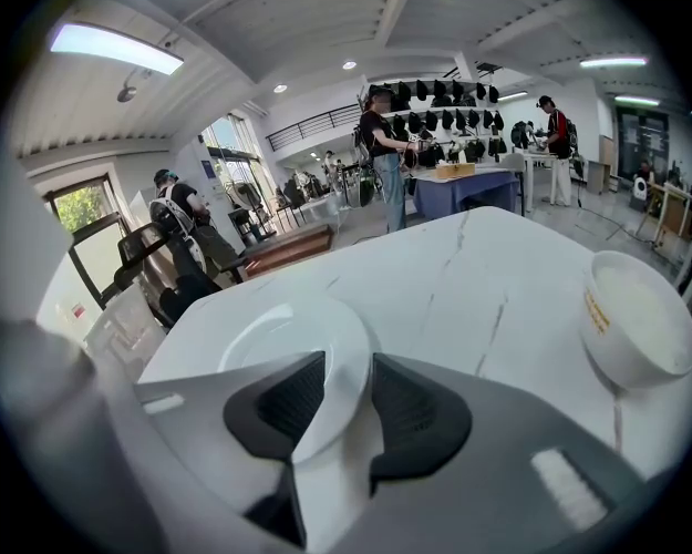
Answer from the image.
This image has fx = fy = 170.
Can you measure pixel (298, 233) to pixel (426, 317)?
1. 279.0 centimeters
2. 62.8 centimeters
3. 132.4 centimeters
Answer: 1
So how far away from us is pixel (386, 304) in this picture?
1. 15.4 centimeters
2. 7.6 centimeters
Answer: 1
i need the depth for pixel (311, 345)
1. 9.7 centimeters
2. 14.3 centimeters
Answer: 2
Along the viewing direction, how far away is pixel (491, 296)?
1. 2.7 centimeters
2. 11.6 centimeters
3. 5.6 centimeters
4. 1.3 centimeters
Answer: 2
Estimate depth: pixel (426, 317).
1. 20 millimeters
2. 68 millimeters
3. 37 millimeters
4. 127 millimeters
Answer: 4
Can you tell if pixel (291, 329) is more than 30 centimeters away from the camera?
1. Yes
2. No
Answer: 2
